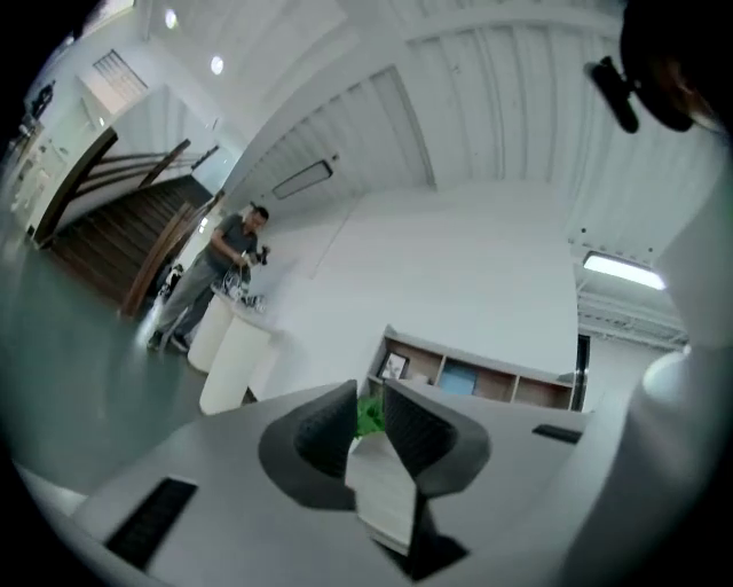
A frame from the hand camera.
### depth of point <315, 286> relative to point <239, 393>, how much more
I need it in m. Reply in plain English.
The depth of point <315, 286> minus the depth of point <239, 393> comes out to 0.61 m.

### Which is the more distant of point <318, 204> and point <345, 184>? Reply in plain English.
Comparing point <318, 204> with point <345, 184>, the object at greater depth is point <318, 204>.

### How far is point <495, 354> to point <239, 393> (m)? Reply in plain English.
The distance of point <495, 354> from point <239, 393> is about 1.50 m.

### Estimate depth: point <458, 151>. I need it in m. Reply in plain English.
In this image, the depth of point <458, 151> is roughly 1.13 m.

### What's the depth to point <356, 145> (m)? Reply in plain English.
Point <356, 145> lies at roughly 1.45 m from the camera.

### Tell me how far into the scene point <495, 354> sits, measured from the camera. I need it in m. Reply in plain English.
In camera coordinates, point <495, 354> has a depth of 0.66 m.

